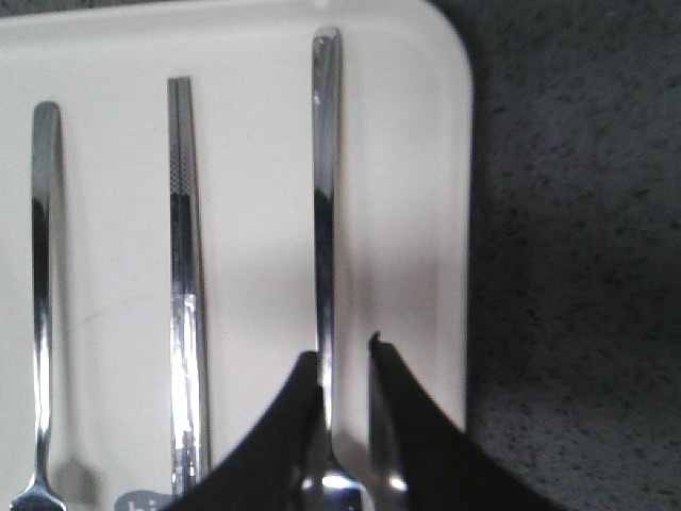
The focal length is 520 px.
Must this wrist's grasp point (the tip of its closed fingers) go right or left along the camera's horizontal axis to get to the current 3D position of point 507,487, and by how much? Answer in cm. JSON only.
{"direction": "right", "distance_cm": 1.8}

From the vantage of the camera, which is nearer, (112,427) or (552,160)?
(552,160)

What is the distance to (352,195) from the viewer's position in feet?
0.584

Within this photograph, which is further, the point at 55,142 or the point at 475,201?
the point at 55,142

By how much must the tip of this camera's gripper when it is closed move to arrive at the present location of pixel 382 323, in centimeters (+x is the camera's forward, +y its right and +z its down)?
(6.2, 1.2, -0.5)

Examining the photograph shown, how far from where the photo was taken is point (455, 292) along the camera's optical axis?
169 mm

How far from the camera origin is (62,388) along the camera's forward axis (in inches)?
7.90

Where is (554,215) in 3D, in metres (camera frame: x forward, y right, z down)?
(0.168, 0.069, -0.009)

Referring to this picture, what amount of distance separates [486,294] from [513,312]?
10 mm

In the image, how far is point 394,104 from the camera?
0.568 feet

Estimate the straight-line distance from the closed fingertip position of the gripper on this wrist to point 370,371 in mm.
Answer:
9

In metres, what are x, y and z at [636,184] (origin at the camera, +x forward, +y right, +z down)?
(0.163, 0.092, -0.018)

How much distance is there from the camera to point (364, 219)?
0.178 m

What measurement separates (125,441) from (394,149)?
14.6cm

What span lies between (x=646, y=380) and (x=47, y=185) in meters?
0.216

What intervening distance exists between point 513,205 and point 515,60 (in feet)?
0.152

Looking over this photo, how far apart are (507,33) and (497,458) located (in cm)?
13.8

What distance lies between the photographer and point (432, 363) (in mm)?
173

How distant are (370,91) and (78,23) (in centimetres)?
10.9

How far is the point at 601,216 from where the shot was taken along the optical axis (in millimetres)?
166

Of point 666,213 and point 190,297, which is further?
point 190,297

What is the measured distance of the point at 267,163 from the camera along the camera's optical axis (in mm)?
183

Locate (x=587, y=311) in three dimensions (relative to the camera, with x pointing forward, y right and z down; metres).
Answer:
(0.168, 0.080, 0.022)

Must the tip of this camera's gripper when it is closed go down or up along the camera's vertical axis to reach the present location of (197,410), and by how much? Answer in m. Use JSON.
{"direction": "down", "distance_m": 0.028}

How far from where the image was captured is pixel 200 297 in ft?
0.621
